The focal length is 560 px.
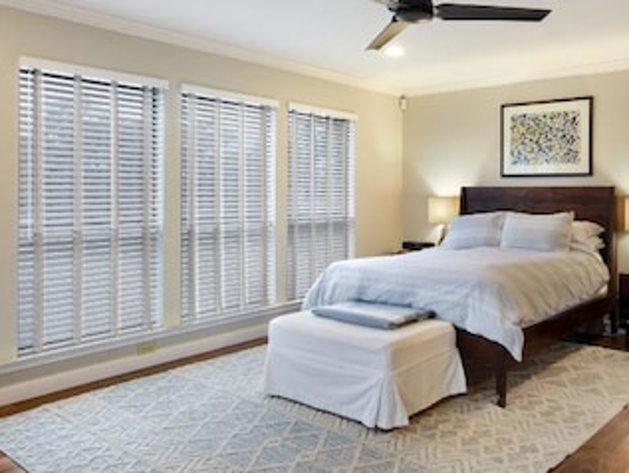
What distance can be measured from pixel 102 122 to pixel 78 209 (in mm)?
649

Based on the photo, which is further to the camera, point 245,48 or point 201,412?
point 245,48

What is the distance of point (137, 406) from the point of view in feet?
12.4

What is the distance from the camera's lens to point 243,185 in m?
5.14

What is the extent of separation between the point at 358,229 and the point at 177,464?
3.59 m

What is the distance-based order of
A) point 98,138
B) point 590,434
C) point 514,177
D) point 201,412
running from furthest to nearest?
point 514,177
point 98,138
point 201,412
point 590,434

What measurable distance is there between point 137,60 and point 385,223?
317 centimetres

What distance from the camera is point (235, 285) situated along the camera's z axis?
5.15m

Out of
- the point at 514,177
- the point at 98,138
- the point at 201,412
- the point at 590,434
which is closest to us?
the point at 590,434

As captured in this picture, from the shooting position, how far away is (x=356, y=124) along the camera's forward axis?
6.06m

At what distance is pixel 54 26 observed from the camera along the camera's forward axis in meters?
4.06

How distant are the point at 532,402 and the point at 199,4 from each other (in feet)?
11.1

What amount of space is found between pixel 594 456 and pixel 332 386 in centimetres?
145

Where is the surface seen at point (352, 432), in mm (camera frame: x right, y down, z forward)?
(226, 1048, 3128)

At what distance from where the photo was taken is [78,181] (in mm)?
4196

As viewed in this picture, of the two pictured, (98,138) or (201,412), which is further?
(98,138)

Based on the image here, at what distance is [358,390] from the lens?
320 centimetres

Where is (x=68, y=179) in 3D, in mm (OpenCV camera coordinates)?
(-1638, -404, 4173)

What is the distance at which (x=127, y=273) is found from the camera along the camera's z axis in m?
4.51

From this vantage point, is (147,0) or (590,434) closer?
(590,434)

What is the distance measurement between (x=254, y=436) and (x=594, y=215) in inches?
138

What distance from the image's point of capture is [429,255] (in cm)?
473

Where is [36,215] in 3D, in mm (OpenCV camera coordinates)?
(-1772, -154, 4046)
